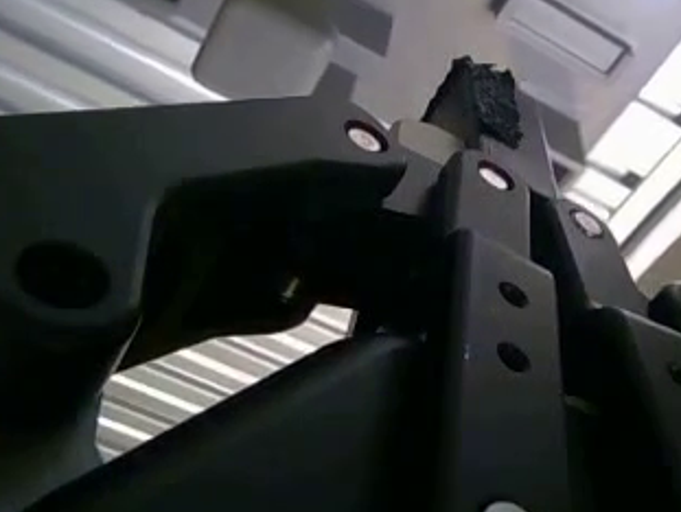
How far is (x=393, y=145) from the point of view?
0.115 metres

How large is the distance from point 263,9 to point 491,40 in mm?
164

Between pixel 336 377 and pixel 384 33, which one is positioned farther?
pixel 384 33

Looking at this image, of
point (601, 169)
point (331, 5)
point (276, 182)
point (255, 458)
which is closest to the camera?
point (255, 458)

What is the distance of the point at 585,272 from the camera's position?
0.107 metres

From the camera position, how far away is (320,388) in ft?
0.262

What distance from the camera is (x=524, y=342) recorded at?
8.6 centimetres

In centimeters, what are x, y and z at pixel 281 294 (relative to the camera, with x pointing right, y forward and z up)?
(-0.7, 11.2, -0.5)

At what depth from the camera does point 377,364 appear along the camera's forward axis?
8.6cm

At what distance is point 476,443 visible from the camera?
0.236 ft

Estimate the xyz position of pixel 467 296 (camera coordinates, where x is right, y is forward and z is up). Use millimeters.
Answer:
(13, 88, -4)

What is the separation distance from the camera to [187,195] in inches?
3.52

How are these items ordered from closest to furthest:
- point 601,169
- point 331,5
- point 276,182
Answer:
point 276,182
point 331,5
point 601,169

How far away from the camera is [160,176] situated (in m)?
0.087

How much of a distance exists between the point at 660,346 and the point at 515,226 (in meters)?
0.025

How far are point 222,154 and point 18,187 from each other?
0.074 ft

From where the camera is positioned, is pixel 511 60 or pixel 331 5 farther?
pixel 511 60

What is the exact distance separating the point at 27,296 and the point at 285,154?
3.7 cm

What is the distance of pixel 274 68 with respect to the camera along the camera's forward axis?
215 millimetres

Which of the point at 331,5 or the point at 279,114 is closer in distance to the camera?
the point at 279,114

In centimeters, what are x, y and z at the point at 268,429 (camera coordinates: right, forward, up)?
(-0.6, 7.4, -1.4)

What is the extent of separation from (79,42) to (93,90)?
24 millimetres
